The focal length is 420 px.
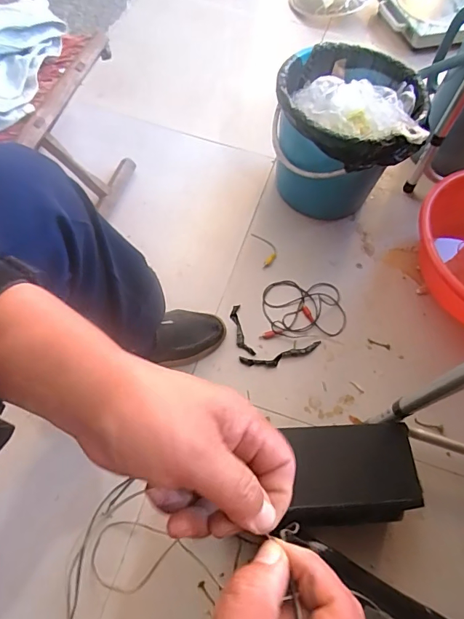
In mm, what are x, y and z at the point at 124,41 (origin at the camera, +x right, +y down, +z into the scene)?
(-295, -733, 1160)

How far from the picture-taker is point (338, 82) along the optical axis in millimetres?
740

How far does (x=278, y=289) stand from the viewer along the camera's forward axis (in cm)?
85.1

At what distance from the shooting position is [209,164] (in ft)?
3.30

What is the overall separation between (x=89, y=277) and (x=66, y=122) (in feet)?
2.60

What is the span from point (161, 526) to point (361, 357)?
1.478ft

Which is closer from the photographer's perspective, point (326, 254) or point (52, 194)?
point (52, 194)

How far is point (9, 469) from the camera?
66.8 centimetres

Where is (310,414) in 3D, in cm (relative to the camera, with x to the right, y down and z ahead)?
(13.7, 18.4, 74.0)

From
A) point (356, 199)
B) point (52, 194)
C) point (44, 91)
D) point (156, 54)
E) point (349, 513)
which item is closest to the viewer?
point (52, 194)

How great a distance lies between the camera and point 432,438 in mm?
690

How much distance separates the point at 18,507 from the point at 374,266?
77.3 centimetres

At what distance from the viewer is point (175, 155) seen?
3.376ft

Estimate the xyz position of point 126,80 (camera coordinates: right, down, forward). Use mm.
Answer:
(-269, -586, 1086)

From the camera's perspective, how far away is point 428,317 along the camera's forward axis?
821 millimetres

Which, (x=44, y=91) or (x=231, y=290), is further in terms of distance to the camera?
(x=231, y=290)

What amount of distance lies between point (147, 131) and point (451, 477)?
976 mm

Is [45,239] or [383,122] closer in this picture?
[45,239]

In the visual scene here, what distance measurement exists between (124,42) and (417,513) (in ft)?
4.27

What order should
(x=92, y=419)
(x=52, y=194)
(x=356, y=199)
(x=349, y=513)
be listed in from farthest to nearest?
(x=356, y=199) → (x=349, y=513) → (x=52, y=194) → (x=92, y=419)

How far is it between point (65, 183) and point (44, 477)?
0.51m

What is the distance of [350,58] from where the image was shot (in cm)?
80.6

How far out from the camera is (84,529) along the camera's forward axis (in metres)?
0.65
